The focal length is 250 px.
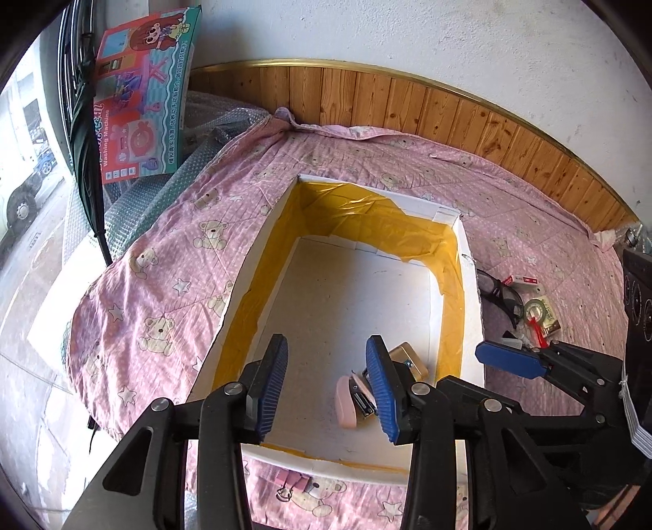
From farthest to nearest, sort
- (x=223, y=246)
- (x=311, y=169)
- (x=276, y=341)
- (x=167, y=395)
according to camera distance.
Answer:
(x=311, y=169) → (x=223, y=246) → (x=167, y=395) → (x=276, y=341)

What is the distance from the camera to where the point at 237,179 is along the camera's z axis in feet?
1.60

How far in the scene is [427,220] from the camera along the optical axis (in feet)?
1.02

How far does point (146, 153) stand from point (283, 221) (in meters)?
0.47

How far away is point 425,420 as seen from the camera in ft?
0.20

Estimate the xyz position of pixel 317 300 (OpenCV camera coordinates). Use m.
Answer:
(-0.011, 0.032, 0.336)

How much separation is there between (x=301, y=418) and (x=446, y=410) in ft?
0.74

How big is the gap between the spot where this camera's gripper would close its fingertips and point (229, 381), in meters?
0.15

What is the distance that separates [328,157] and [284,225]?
0.32 m

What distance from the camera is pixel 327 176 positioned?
0.48 m

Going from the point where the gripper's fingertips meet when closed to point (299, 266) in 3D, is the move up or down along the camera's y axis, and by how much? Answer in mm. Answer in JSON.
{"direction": "up", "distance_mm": 50}

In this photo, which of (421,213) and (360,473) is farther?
(421,213)

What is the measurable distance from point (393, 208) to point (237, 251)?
0.789 feet

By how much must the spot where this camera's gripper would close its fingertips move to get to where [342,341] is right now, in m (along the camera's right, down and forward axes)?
(0.021, 0.046, 0.175)

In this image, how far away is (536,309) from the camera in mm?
322

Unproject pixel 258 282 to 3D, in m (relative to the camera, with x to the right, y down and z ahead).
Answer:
(-0.073, 0.007, 0.265)

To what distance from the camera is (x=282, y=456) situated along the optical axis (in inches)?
5.38

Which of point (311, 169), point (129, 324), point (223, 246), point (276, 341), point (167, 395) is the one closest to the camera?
point (276, 341)

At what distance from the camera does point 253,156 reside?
20.93 inches

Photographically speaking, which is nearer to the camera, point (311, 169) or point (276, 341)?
point (276, 341)

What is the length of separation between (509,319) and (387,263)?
0.23 m

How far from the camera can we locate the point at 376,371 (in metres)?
0.10

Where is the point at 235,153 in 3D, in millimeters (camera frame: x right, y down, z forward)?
(-213, -290, 515)

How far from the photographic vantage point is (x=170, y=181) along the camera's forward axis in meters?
0.45

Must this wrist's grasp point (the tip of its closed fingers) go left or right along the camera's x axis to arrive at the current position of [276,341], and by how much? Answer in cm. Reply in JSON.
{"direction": "left", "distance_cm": 2.3}

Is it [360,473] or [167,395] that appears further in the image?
[167,395]

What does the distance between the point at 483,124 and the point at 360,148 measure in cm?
35.7
